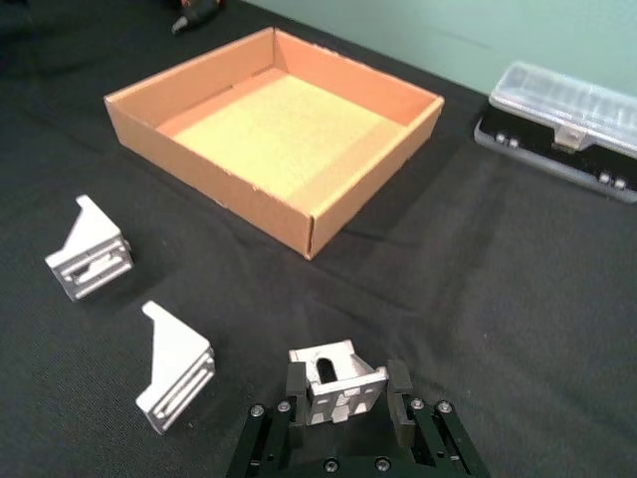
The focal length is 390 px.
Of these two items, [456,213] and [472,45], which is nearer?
[456,213]

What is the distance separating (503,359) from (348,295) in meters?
0.099

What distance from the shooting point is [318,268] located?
0.263m

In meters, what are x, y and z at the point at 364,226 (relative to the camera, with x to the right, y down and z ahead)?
(0.035, -0.010, 0.293)

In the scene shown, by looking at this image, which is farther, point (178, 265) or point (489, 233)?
point (489, 233)

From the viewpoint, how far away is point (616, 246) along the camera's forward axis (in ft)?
1.006

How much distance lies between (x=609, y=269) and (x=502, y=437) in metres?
0.170

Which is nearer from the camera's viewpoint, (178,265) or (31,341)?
(31,341)

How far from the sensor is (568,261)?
291mm

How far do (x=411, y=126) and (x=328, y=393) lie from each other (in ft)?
0.768

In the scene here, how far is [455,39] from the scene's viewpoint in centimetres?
68.5

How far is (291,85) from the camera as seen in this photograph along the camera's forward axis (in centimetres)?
41.6

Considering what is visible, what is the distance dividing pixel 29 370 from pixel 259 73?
347 millimetres

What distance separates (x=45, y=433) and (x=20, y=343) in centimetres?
5.5

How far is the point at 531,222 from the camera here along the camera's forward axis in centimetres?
31.5

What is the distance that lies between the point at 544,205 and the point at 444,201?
8.9cm

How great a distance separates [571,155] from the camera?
1.123 ft

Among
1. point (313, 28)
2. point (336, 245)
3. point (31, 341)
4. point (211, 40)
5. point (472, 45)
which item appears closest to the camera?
point (31, 341)

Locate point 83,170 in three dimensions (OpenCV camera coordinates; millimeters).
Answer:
(-182, -54, 302)

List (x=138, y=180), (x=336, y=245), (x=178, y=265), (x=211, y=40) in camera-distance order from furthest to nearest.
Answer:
(x=211, y=40) → (x=138, y=180) → (x=336, y=245) → (x=178, y=265)

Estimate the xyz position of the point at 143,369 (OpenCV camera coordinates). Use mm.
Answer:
(-93, 69, 207)

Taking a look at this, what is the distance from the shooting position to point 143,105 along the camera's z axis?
32.5cm

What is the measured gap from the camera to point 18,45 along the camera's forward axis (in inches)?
16.43
